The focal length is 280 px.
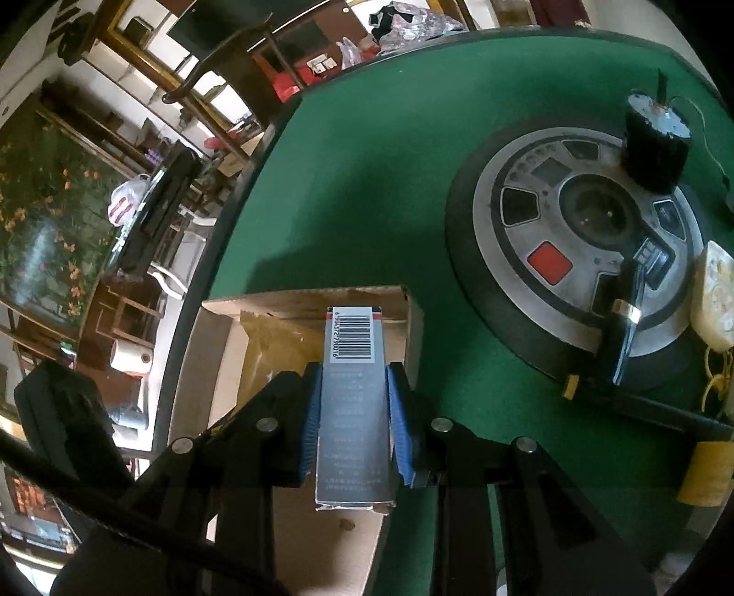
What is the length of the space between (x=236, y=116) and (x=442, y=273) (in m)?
2.70

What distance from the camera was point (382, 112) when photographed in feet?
0.88

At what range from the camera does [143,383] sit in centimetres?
187.1

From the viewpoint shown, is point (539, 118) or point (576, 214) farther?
point (539, 118)

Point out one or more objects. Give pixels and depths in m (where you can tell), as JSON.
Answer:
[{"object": "black cylinder", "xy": [656, 142]}, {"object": "packet", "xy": [271, 348], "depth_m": 0.188}, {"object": "barcode", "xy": [352, 337], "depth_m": 0.124}]

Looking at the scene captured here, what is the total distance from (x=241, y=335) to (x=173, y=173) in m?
1.50

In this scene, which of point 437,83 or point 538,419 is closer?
point 538,419

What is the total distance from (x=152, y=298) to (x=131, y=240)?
1244 millimetres

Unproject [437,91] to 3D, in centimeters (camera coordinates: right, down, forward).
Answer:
(9.6, -23.6, 24.0)

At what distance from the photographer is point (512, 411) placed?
0.374 feet

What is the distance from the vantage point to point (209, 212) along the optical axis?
2.19 m

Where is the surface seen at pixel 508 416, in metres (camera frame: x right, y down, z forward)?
(0.076, 0.055, 0.114)

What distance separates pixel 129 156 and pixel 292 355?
320.9 centimetres

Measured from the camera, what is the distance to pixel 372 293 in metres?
0.14

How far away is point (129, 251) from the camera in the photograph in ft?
3.45

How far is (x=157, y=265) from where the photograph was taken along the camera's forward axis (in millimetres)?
1381

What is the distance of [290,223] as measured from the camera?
26.4 cm

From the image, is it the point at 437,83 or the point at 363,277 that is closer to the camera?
the point at 363,277
